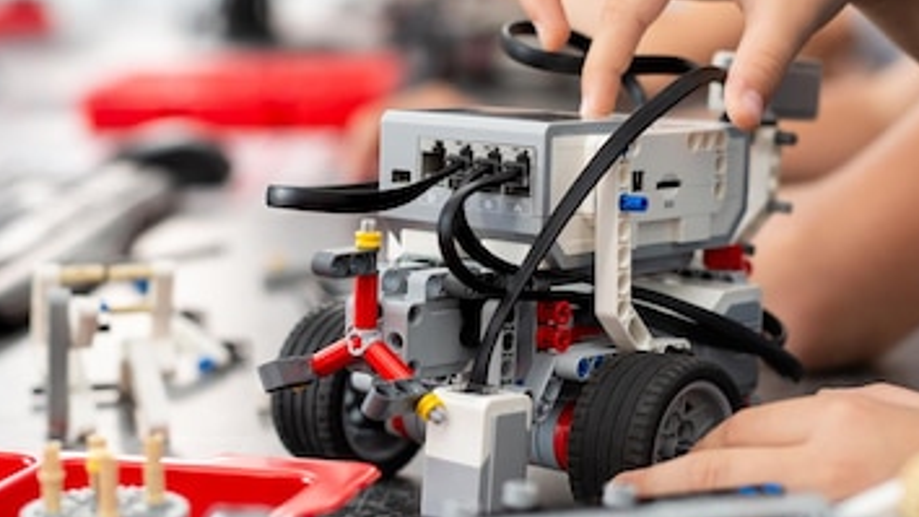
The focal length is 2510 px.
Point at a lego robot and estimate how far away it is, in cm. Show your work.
Location: (541, 294)
Opposite edges: (271, 409), (811, 113)
Apparent size = sqrt((811 - 271)^2 + (409 - 113)^2) = 616 px
Actual size: about 21.8 cm
Depth = focal length * actual size / apparent size = 2510 * 21.8 / 616 = 88.8 cm
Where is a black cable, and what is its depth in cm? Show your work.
Location: (577, 198)
Opposite edges: (471, 378), (699, 66)
Apparent size = sqrt((699 - 471)^2 + (378 - 66)^2) = 386 px
Actual size: about 13.5 cm
Depth = focal length * actual size / apparent size = 2510 * 13.5 / 386 = 87.8 cm
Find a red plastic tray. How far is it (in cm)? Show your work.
Location: (247, 89)
Opposite edges: (84, 105), (403, 74)
Apparent size = sqrt((403 - 84)^2 + (105 - 74)^2) = 321 px
Actual size: about 24.7 cm
Depth = focal length * actual size / apparent size = 2510 * 24.7 / 321 = 193.1 cm
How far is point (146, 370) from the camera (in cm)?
102.3
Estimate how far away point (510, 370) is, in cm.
89.5
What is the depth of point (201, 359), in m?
1.091
